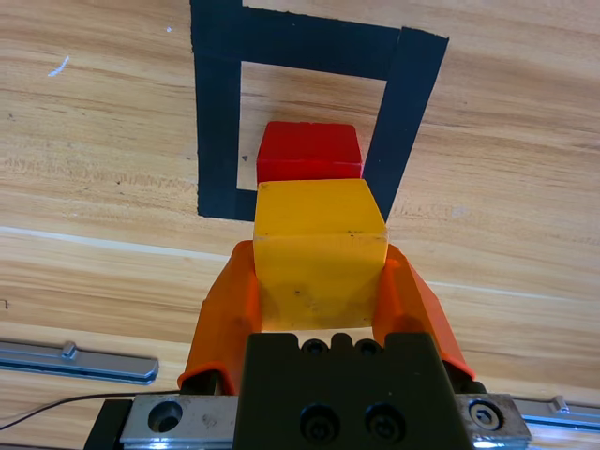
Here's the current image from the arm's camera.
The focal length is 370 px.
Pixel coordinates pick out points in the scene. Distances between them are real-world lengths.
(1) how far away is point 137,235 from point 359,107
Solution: 5.6 inches.
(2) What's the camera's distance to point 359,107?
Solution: 6.4 inches.
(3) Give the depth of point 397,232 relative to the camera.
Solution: 8.0 inches.
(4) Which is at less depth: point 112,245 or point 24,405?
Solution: Point 112,245.
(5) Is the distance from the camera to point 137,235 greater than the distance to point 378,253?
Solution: Yes.
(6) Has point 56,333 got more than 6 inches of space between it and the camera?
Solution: Yes.
